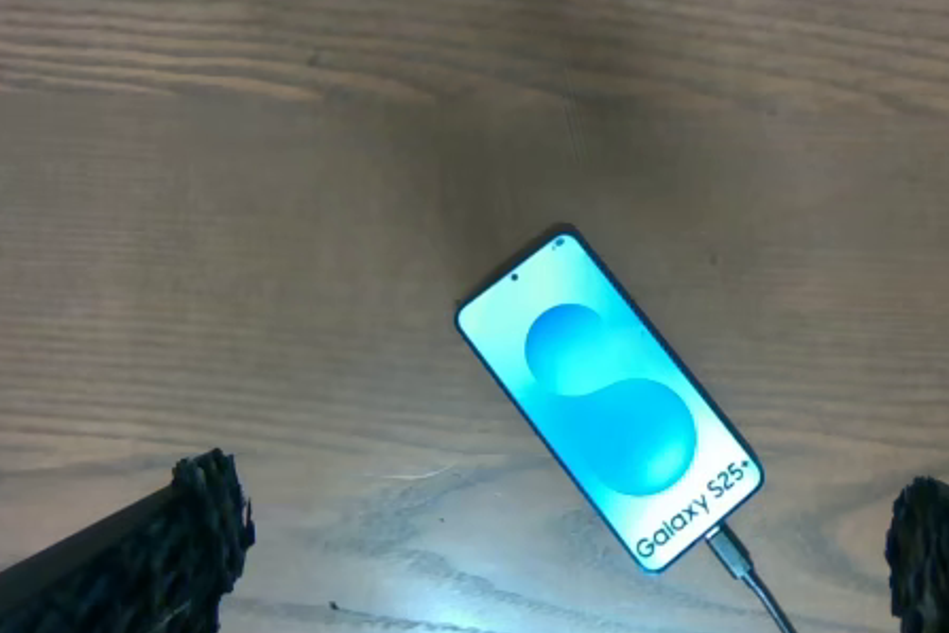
What's the minimum gripper opening that fits around the phone seen at (654, 455), in mm?
Answer:
75
Measure longest side of the phone seen at (654, 455). Answer in mm.
Answer:
160
